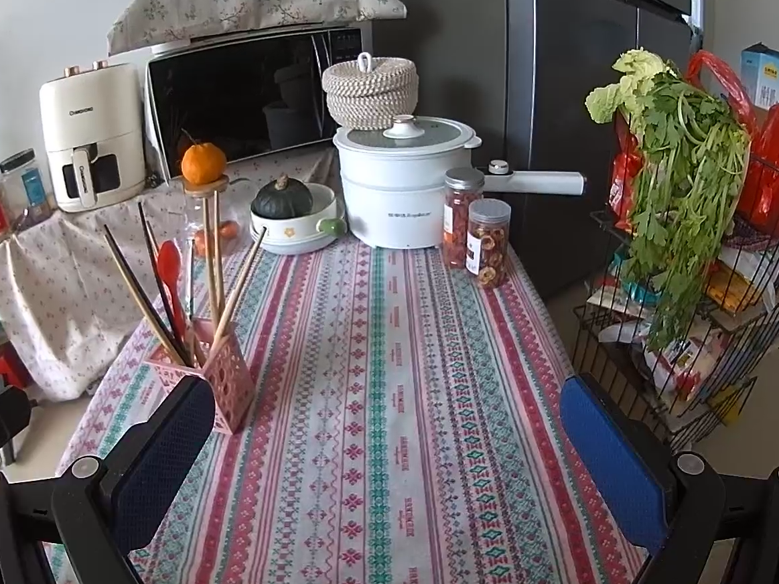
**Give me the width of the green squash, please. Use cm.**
9.9 centimetres

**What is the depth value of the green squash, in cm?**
66.9 centimetres

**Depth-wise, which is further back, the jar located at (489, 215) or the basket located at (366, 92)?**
the basket

